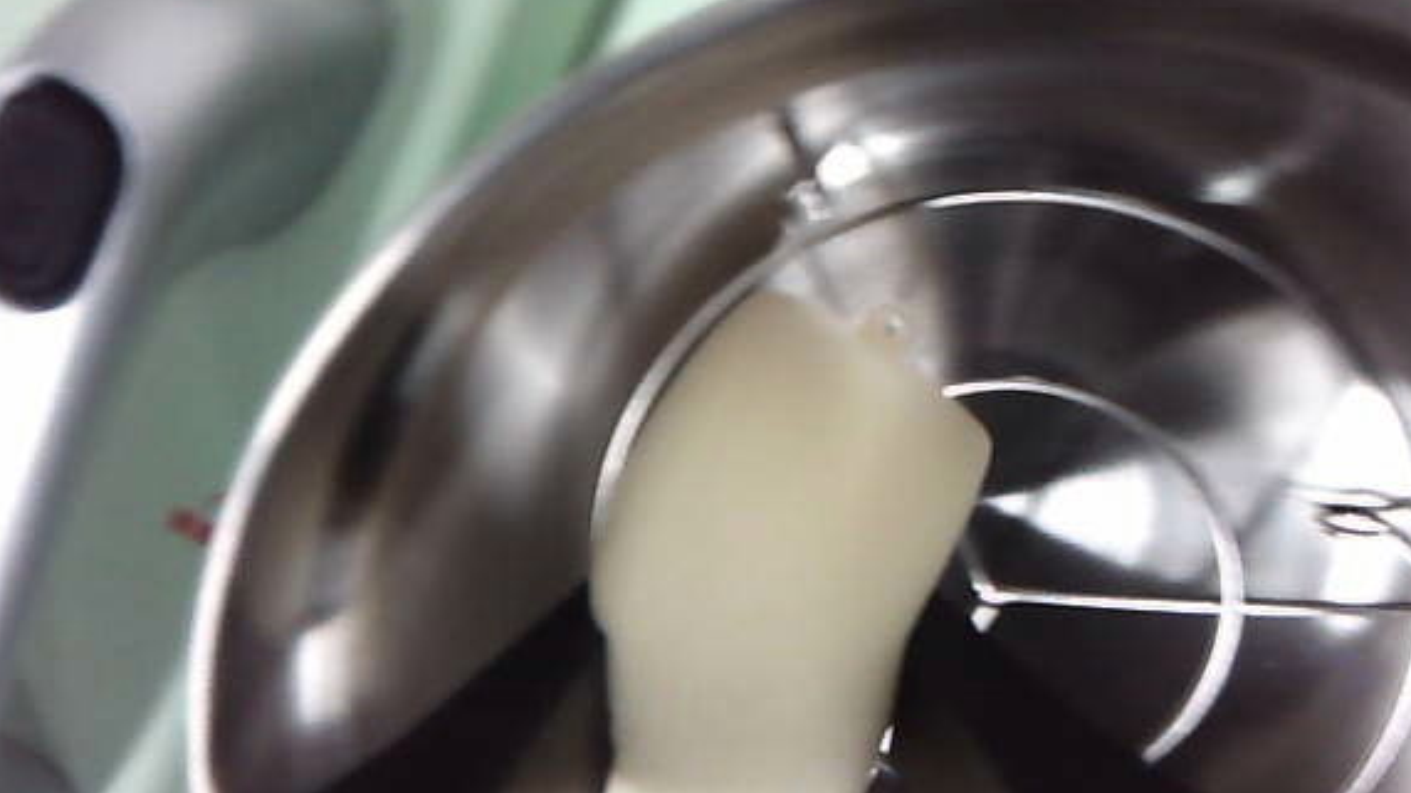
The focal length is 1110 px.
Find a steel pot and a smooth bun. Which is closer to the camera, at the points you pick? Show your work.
Steel pot: at (433, 421), depth: about 12.5 cm
Smooth bun: at (774, 621), depth: about 10.0 cm
Depths: 10.0 < 12.5
Answer: smooth bun
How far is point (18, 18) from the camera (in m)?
0.138
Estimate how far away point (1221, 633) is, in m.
0.154
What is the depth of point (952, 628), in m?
0.105
